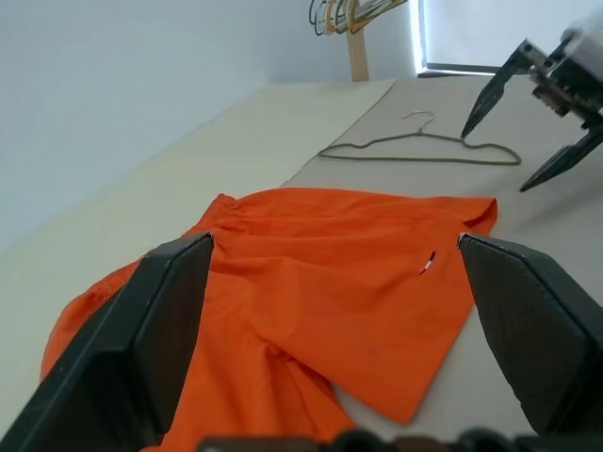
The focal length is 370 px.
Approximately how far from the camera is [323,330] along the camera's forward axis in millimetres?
315

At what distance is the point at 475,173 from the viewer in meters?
0.480

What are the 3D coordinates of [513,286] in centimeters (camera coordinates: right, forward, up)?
(4.5, 8.0, -1.3)

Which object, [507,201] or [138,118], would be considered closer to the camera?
[507,201]

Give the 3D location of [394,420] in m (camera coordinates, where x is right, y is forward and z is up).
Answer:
(0.063, 0.253, -0.133)

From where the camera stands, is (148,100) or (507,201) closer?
(507,201)

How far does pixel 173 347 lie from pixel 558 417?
72 mm

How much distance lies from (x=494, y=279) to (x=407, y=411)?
0.660 feet

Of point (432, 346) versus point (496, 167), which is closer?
point (432, 346)

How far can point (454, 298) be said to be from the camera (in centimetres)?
31.0

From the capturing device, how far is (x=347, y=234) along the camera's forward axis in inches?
17.19

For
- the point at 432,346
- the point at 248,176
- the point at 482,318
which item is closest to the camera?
the point at 482,318

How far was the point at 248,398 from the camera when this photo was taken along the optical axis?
28.1 centimetres

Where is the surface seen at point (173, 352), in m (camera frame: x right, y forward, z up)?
(-0.025, 0.074, -0.025)

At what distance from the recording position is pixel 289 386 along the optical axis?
0.284 metres

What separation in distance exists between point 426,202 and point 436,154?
0.437ft

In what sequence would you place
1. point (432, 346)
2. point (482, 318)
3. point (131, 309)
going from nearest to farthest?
point (131, 309) → point (482, 318) → point (432, 346)

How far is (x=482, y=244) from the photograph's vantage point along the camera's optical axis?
0.094m

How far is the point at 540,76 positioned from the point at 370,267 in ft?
0.733

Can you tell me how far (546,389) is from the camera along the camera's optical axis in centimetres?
6.8

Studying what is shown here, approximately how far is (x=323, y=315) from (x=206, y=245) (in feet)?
0.804

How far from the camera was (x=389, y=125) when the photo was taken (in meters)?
0.657

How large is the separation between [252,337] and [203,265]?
247 mm
